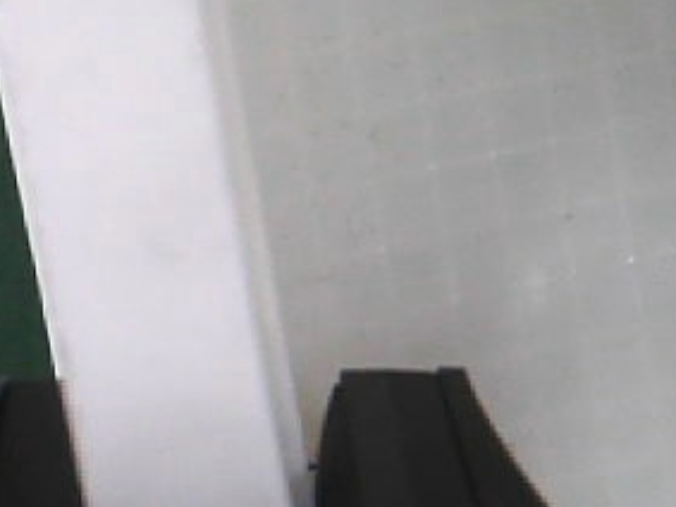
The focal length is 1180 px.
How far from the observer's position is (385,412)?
10.0cm

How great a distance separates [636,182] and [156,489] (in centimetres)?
27.0

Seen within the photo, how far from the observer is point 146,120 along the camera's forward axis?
0.092 metres

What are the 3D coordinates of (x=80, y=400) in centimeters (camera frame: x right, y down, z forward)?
(-1.9, 1.1, 8.8)

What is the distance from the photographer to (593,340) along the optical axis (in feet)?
1.115

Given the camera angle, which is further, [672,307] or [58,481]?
[672,307]

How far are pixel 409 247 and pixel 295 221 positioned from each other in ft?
0.109

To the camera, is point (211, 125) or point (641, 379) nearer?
point (211, 125)

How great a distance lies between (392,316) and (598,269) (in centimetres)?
6.1

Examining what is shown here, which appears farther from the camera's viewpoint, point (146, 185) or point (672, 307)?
point (672, 307)

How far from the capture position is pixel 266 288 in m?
0.094

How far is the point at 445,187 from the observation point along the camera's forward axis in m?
0.324

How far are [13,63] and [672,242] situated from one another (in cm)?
28.0

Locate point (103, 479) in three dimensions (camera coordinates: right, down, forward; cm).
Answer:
(-1.7, 1.7, 8.7)

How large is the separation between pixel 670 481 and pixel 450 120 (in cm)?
12.0

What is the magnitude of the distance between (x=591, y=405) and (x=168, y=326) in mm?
266

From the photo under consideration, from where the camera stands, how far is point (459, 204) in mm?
326

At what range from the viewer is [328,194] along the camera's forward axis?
1.032 feet

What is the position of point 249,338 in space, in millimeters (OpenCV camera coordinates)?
(-7, 7, 92)

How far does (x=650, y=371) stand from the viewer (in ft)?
1.129

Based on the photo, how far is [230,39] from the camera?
0.996ft
